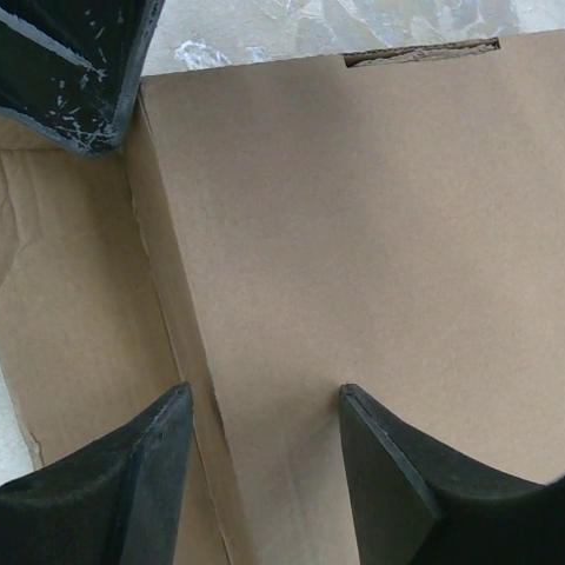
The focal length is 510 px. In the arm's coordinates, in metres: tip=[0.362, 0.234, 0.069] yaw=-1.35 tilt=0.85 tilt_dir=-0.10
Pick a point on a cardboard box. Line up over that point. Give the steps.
Cardboard box: at (389, 223)
Where the gripper would land: (265, 380)
Gap right in the picture ~ 0.037 m
Gap up in the picture ~ 0.046 m
Picture right, in the arm's axes = (cos(yaw), sin(yaw)) = (cos(-1.35), sin(-1.35)) = (0.219, -0.976)
Picture up, in the arm's axes = (-sin(yaw), cos(yaw)) = (0.976, 0.219)
Move = gap right * picture right + gap up * picture up = 0.037 * (0.219, -0.976) + 0.046 * (0.976, 0.219) = (0.053, -0.026) m
New position = tip + move = (0.362, 0.234) + (0.053, -0.026) = (0.415, 0.208) m
Length of the move = sqrt(0.053**2 + (-0.026)**2) = 0.059 m
Lined up to begin with (within 0.02 m)? 0.059 >= 0.02, so no
